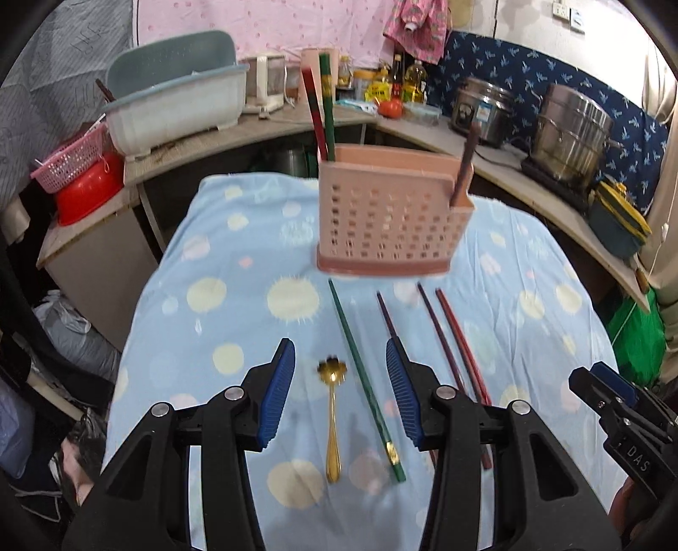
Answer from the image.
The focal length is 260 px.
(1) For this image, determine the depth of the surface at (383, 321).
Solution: Roughly 28.4 cm from the viewpoint.
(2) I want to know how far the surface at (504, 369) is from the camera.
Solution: Maybe 24.3 cm.
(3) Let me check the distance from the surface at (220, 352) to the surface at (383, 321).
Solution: I'd say 17.8 cm.
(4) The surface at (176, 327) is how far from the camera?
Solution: Close to 24.9 cm.
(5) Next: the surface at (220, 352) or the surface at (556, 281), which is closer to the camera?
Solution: The surface at (220, 352) is in front.
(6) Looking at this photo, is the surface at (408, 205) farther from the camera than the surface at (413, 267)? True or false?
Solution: false
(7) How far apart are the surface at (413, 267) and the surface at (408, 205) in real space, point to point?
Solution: Around 9.6 cm, point to point.
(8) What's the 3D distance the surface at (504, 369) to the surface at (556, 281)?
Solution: About 23.6 cm.
